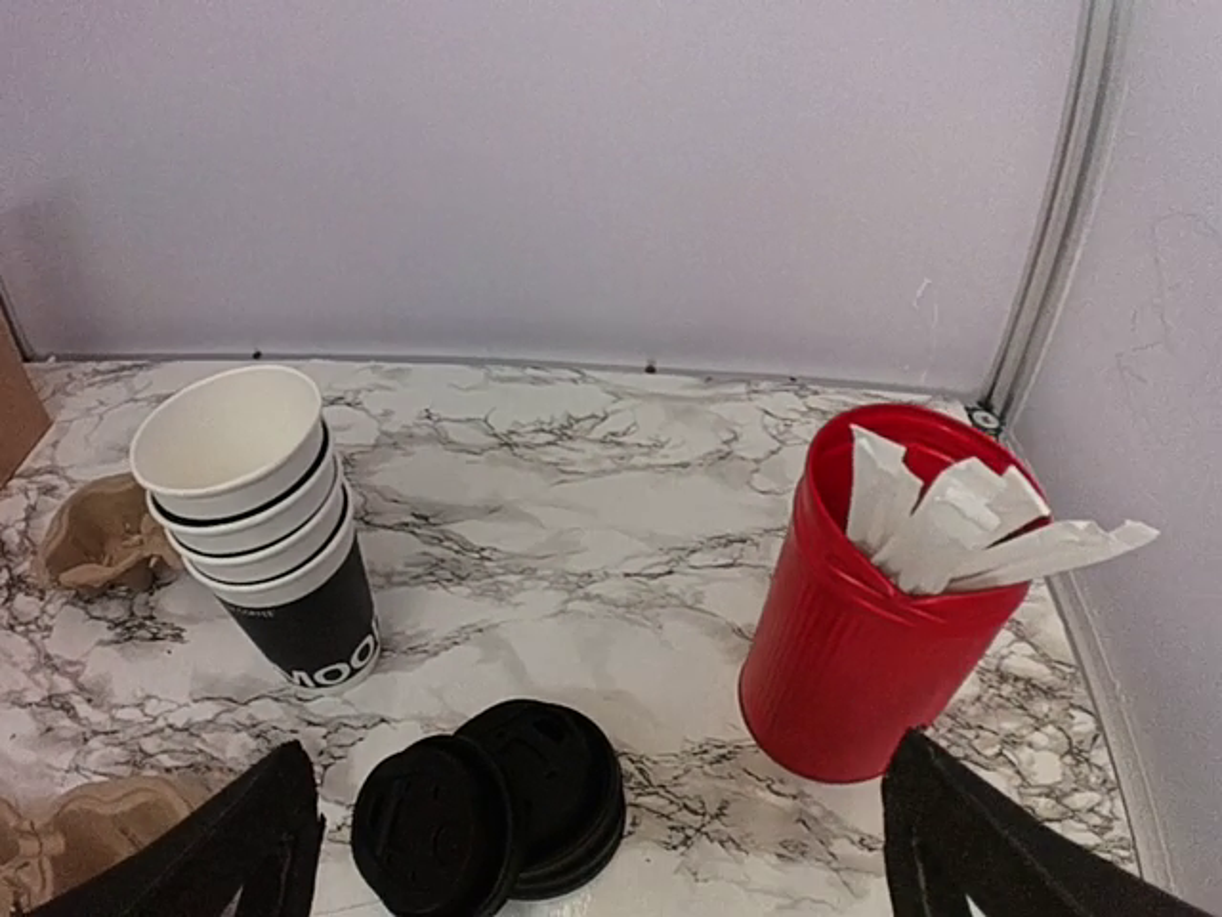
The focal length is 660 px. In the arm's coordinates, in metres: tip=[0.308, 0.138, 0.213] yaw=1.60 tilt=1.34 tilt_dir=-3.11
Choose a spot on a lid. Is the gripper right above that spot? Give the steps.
Lid: pixel (434, 849)
Going straight down, the gripper lands: below the image
Error right in the image ≈ -0.068 m
Error up in the image ≈ 0.035 m
Image right, in the arm's axes = (cos(yaw), sin(yaw)) = (cos(1.60), sin(1.60)) = (-0.029, 1.000)
Image up, in the arm's axes = (-sin(yaw), cos(yaw)) = (-1.000, -0.029)
Move = error right * image right + error up * image up = -0.068 * (-0.029, 1.000) + 0.035 * (-1.000, -0.029) = (-0.033, -0.069) m
Target = tip + move = (0.308, 0.138) + (-0.033, -0.069) = (0.275, 0.069) m
Length of the move = sqrt((-0.033)^2 + (-0.069)^2) = 0.076 m
Lined up (within 0.02 m)? 0.076 >= 0.02, so no
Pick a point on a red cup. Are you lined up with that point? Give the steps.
Red cup: pixel (854, 663)
Going straight down, the gripper lands: below the image
Error right in the image ≈ 0.094 m
Error up in the image ≈ 0.084 m
Image right, in the arm's axes = (cos(yaw), sin(yaw)) = (cos(1.60), sin(1.60)) = (-0.029, 1.000)
Image up, in the arm's axes = (-sin(yaw), cos(yaw)) = (-1.000, -0.029)
Move = error right * image right + error up * image up = 0.094 * (-0.029, 1.000) + 0.084 * (-1.000, -0.029) = (-0.087, 0.092) m
Target = tip + move = (0.308, 0.138) + (-0.087, 0.092) = (0.221, 0.230) m
Length of the move = sqrt((-0.087)^2 + 0.092^2) = 0.127 m
Lined up (within 0.02 m)? 0.127 >= 0.02, so no
